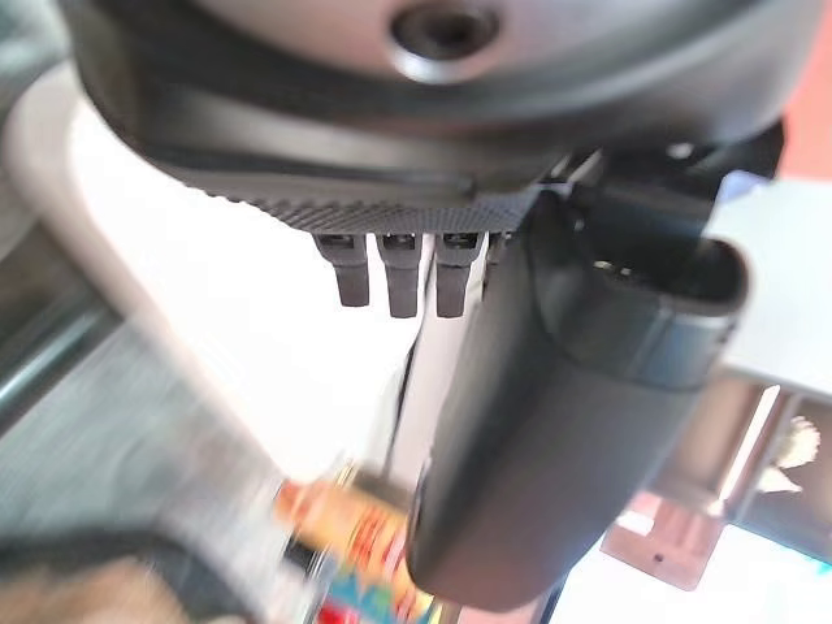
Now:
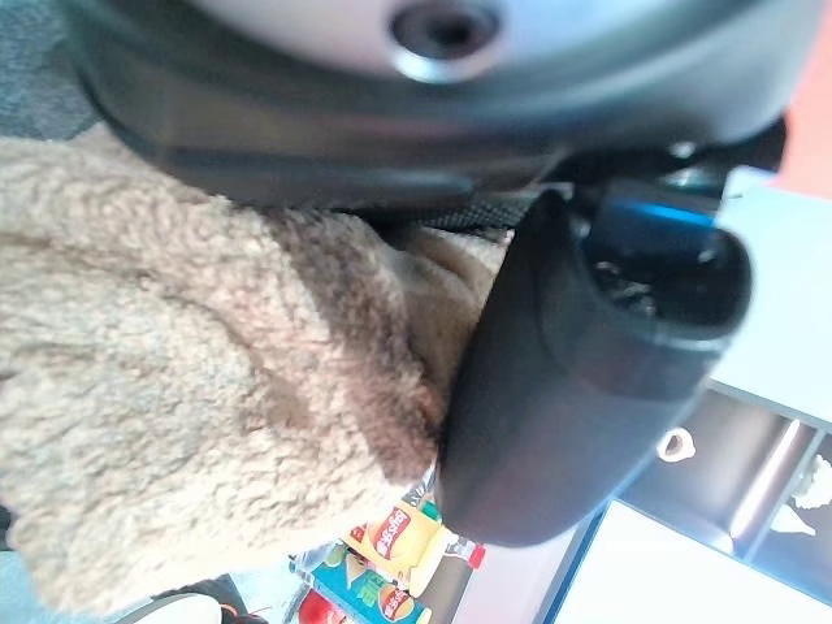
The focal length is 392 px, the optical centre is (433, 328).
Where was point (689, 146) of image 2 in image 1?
on the gripper
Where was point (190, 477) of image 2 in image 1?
out of view
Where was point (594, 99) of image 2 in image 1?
on the gripper
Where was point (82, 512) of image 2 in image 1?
out of view
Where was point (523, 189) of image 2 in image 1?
on the gripper
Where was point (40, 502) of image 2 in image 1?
out of view
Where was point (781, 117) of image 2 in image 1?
on the gripper
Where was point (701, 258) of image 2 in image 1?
on the gripper
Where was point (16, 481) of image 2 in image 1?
out of view
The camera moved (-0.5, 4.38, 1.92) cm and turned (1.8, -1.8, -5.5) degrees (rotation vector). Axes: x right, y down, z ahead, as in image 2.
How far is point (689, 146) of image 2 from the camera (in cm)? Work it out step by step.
Match in image 1: it moves with the camera, so can't triangulate
Depth by eye ≈ 5.2 cm
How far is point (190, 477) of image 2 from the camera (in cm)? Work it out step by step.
Match in image 1: out of view, so can't triangulate
Depth by eye ≈ 6.5 cm
